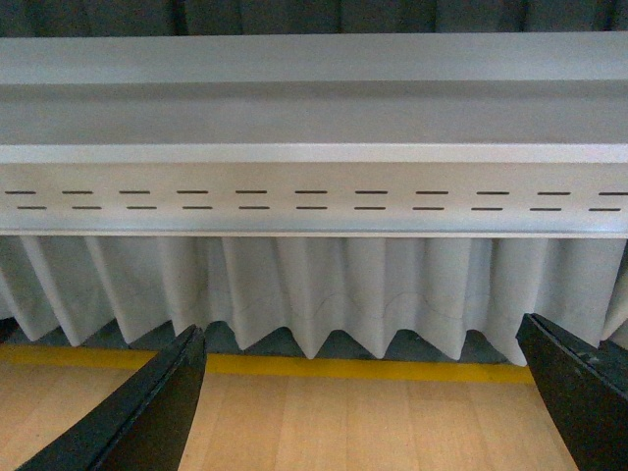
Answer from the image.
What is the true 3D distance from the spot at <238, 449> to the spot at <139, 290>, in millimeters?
Looks like 379 millimeters.

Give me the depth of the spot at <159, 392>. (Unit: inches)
Roughly 3.0 inches from the viewpoint.

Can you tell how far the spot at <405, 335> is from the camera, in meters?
0.826 meters or so.

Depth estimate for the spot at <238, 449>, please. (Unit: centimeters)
Looks like 67.0 centimeters.

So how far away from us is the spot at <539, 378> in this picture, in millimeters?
92 millimeters from the camera.

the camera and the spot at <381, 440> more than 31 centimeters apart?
yes

